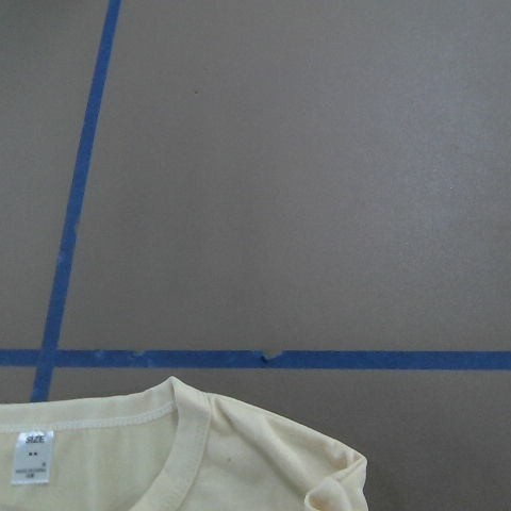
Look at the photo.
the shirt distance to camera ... 25.5 cm
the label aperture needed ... 2.1 cm
